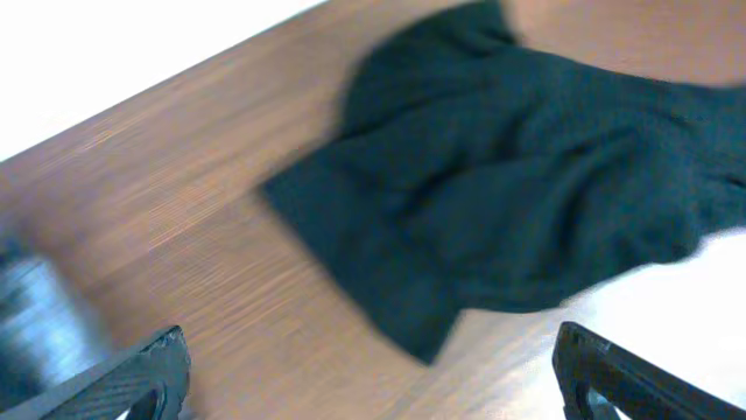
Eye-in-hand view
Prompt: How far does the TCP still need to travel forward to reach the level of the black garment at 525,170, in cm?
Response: 27.4 cm.

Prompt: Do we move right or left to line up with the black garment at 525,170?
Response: Right.

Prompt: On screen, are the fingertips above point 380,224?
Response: No.

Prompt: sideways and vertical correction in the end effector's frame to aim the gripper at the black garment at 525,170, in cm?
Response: 14.6 cm to the right, 5.4 cm down.

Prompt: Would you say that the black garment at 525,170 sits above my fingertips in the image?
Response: Yes.

